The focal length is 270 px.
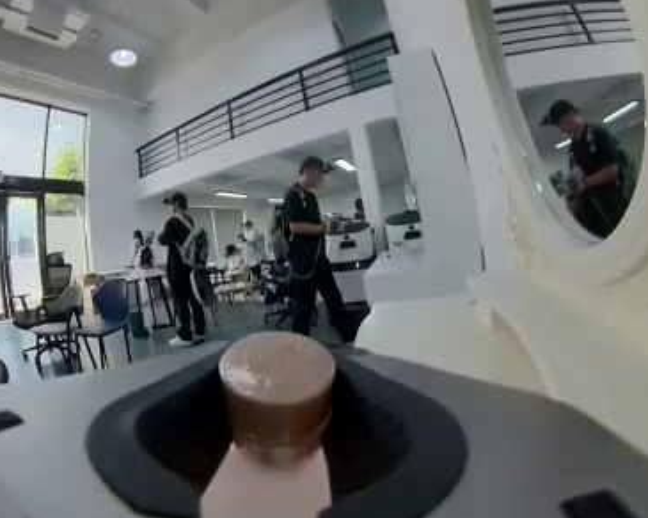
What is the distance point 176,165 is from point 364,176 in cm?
380.3

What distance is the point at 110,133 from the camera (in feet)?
14.571

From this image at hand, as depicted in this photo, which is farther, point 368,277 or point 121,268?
point 121,268

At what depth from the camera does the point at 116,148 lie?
4.587m

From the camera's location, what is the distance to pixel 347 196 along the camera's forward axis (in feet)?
18.114

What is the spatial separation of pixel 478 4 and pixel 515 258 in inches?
23.14

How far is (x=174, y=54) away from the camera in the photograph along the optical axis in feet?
13.946

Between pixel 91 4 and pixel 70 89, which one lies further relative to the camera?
pixel 70 89

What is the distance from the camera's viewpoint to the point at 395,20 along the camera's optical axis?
7.182 feet

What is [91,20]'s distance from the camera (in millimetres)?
2692

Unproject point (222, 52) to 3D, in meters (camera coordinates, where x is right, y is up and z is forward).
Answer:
(-1.849, 3.944, 3.933)

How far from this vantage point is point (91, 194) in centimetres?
420.7

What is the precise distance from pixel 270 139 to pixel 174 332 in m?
3.138

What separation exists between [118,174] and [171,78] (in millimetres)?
2520

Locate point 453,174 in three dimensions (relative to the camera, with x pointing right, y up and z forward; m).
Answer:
(0.643, 0.388, 1.234)

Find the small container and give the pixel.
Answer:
(277, 389)

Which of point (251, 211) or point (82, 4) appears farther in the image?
point (251, 211)

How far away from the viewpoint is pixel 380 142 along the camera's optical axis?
398.0 cm
